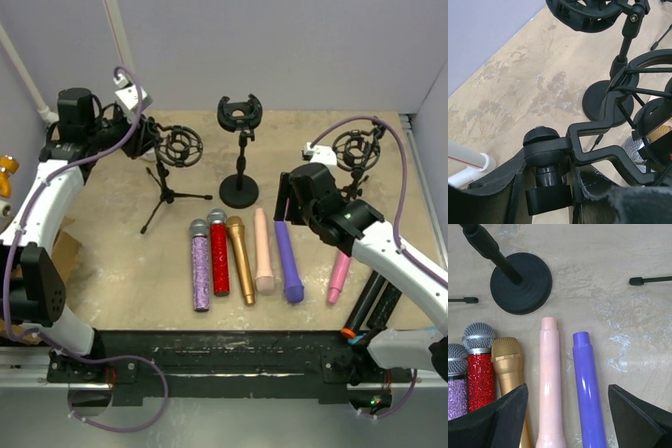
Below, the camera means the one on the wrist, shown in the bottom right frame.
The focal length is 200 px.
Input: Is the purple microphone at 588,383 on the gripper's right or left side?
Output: right
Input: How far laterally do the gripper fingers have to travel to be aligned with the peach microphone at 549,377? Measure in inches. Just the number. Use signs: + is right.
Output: -1.1
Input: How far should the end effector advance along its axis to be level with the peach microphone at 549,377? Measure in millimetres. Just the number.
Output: 100
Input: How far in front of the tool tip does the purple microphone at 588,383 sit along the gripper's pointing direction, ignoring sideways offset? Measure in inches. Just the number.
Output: 3.5
